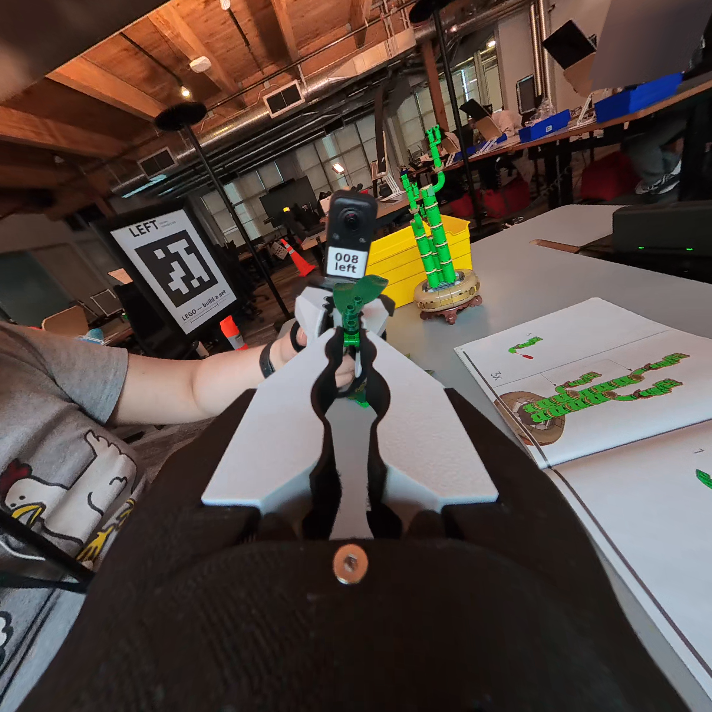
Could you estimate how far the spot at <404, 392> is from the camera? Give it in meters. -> 0.094 m
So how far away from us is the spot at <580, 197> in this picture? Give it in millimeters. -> 2880 mm
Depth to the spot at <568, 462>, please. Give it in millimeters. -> 217 mm
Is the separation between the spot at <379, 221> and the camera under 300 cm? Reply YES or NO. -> YES
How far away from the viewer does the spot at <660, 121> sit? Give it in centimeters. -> 179.8 cm
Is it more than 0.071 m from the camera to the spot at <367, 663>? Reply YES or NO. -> NO
